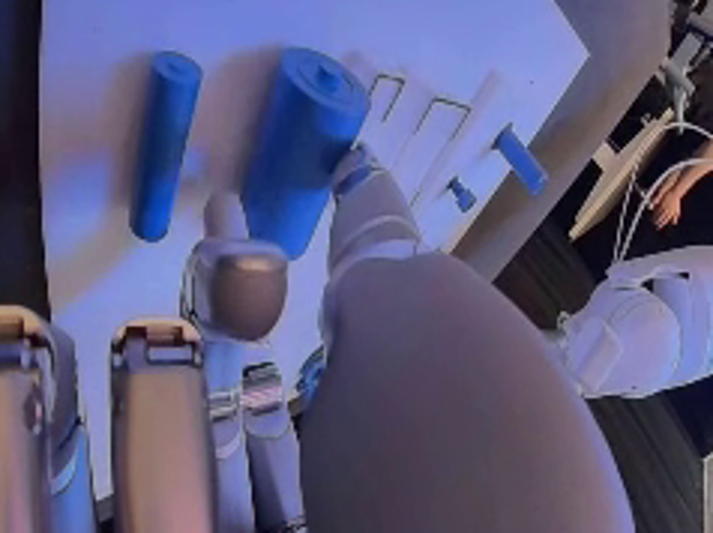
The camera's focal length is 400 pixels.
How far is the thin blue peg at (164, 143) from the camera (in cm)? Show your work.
Physical span ≈ 5.0 cm
Edge pixels: (149, 241), (178, 54)
Apparent span = √((178 - 149)² + (241 - 54)²) = 189 px
Distance = focal length · physical span / apparent span = 400 · 5.0 / 189 = 10.6 cm
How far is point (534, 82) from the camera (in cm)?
25.8
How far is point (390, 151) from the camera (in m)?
0.181
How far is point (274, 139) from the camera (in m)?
0.132
